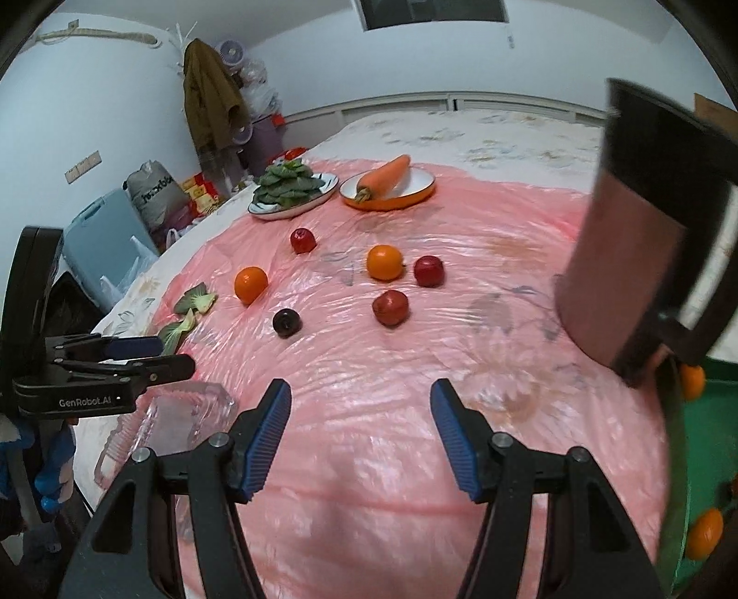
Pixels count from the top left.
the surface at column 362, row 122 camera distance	3.7 ft.
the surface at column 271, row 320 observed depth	1.0 ft.
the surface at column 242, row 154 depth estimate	5.9 ft.
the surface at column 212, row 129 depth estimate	4.4 ft.
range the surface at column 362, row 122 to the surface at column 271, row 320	3.8 ft.
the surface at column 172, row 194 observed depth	4.0 ft.
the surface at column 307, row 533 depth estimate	0.4 ft.
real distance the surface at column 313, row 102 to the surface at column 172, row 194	4.0 ft.
